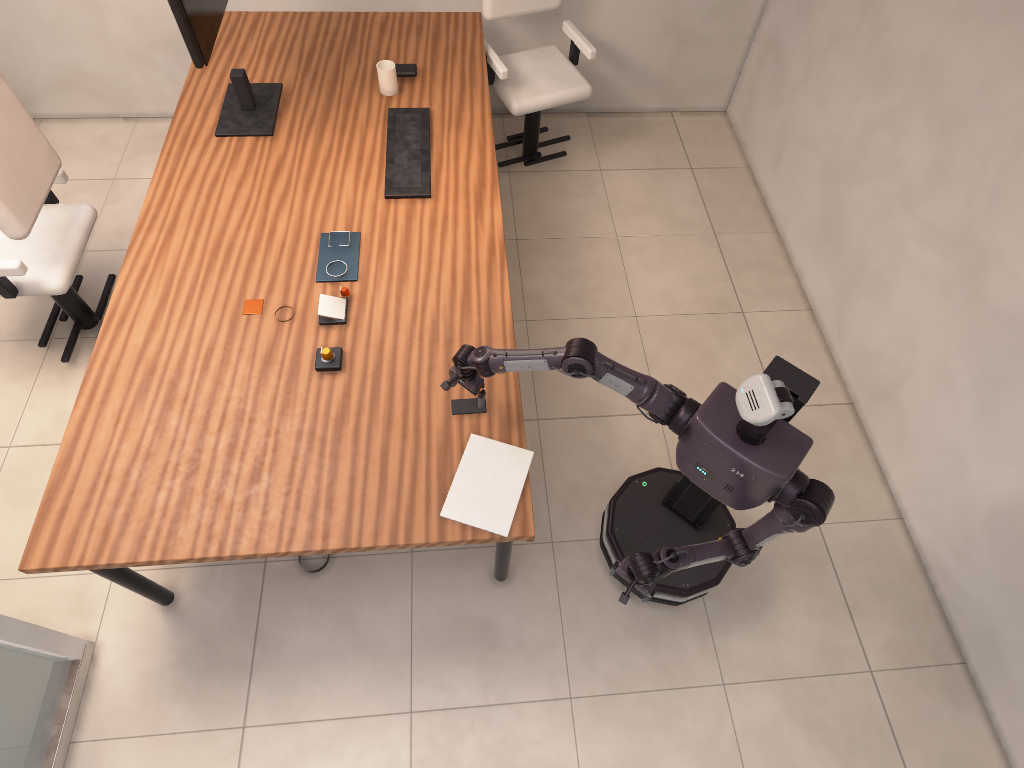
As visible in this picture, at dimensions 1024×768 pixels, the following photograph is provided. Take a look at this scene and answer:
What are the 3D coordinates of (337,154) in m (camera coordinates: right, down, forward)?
(-0.792, -1.042, 2.743)

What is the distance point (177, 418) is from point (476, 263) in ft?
3.988

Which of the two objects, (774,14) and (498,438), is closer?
(498,438)

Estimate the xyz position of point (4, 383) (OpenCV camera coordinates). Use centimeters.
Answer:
(-243.0, -0.2, 289.2)

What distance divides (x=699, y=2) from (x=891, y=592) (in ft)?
11.150

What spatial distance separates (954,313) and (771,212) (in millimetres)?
1567

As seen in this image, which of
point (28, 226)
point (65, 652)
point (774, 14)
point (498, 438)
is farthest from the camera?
point (774, 14)

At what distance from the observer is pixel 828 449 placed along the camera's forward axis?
9.505ft

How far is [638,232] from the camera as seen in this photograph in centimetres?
361.6

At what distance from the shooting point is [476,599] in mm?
2462

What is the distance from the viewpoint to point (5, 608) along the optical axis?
2.367 meters

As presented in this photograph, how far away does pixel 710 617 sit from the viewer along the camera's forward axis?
2.465m

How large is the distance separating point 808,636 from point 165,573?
262.4cm

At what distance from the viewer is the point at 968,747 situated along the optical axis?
2259mm

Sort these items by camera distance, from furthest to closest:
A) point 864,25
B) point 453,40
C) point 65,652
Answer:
point 453,40
point 864,25
point 65,652

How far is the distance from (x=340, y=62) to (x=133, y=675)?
293.4cm

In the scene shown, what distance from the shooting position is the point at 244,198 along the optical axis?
2568 millimetres

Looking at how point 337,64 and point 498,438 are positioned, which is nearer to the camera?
point 498,438

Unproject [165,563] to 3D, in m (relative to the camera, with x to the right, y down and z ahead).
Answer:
(-1.025, 0.531, 1.787)

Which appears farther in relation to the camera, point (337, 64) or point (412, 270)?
point (337, 64)

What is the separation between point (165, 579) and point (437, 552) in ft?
3.604

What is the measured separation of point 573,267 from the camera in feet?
11.301

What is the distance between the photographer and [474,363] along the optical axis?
175.7 centimetres
